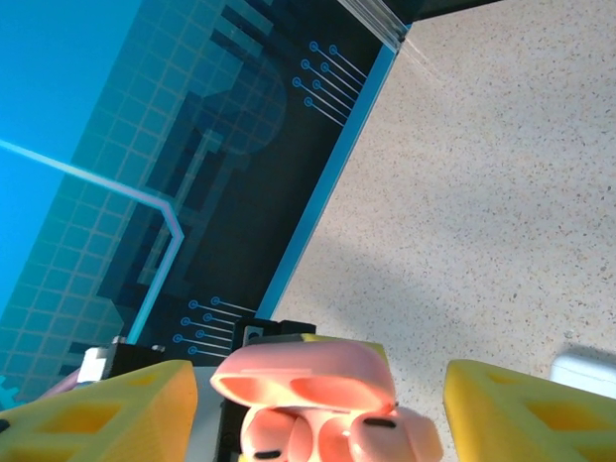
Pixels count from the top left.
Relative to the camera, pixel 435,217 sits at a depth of 53.5 centimetres.
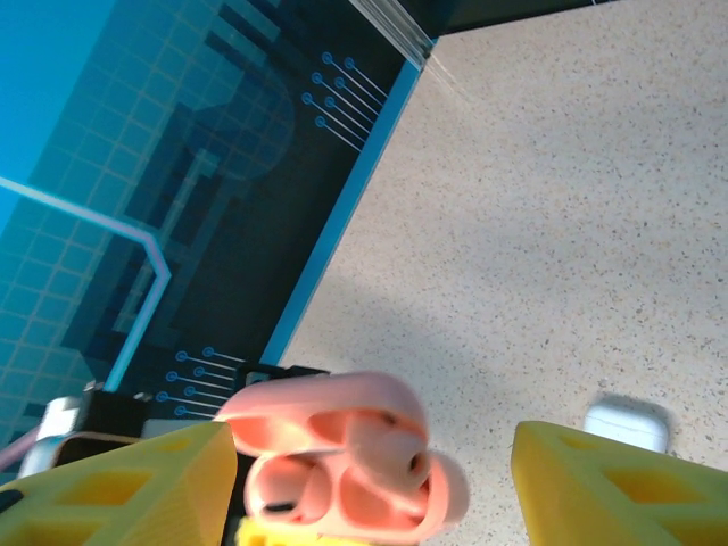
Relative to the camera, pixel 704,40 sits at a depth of 43.3 centimetres.
